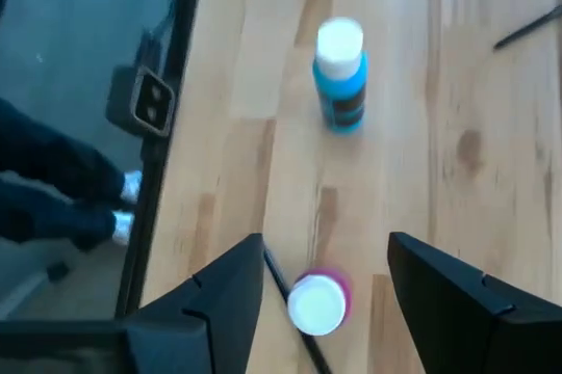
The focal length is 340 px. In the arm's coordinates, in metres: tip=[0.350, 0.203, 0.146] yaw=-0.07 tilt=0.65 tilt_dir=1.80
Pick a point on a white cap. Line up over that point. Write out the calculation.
White cap: at (318, 301)
Going straight down, the gripper lands at: (358, 262)
Offset right in the image ~ -0.013 m
Offset up in the image ~ -0.022 m
Image right, in the arm's axes = (cos(yaw), sin(yaw)) = (cos(-0.07), sin(-0.07)) = (0.998, -0.070)
Image up, in the arm's axes = (-sin(yaw), cos(yaw)) = (0.070, 0.998)
Move = offset right * image right + offset up * image up = -0.013 * (0.998, -0.070) + (-0.022) * (0.070, 0.998) = (-0.015, -0.021) m
New position = tip + move = (0.350, 0.203) + (-0.015, -0.021) = (0.335, 0.182) m
Distance to move = sqrt((-0.015)**2 + (-0.021)**2) = 0.026 m
Lined up before moving (within 0.02 m)? 0.026 >= 0.02, so no
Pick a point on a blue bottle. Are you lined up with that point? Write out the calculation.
Blue bottle: at (339, 76)
Going straight down, the gripper lands at: (358, 262)
Offset right in the image ~ -0.001 m
Offset up in the image ~ 0.102 m
Image right, in the arm's axes = (cos(yaw), sin(yaw)) = (cos(-0.07), sin(-0.07)) = (0.998, -0.070)
Image up, in the arm's axes = (-sin(yaw), cos(yaw)) = (0.070, 0.998)
Move = offset right * image right + offset up * image up = -0.001 * (0.998, -0.070) + 0.102 * (0.070, 0.998) = (0.006, 0.102) m
New position = tip + move = (0.350, 0.203) + (0.006, 0.102) = (0.356, 0.305) m
Distance to move = sqrt(0.006**2 + 0.102**2) = 0.102 m
Lined up (within 0.02 m)? 0.102 >= 0.02, so no
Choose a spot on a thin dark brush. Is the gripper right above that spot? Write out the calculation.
Thin dark brush: at (279, 279)
Going straight down, the gripper lands at: (358, 262)
Offset right in the image ~ -0.060 m
Offset up in the image ~ -0.013 m
Image right, in the arm's axes = (cos(yaw), sin(yaw)) = (cos(-0.07), sin(-0.07)) = (0.998, -0.070)
Image up, in the arm's axes = (-sin(yaw), cos(yaw)) = (0.070, 0.998)
Move = offset right * image right + offset up * image up = -0.060 * (0.998, -0.070) + (-0.013) * (0.070, 0.998) = (-0.061, -0.009) m
New position = tip + move = (0.350, 0.203) + (-0.061, -0.009) = (0.289, 0.194) m
Distance to move = sqrt((-0.061)**2 + (-0.009)**2) = 0.062 m
Lined up (within 0.02 m)? 0.062 >= 0.02, so no
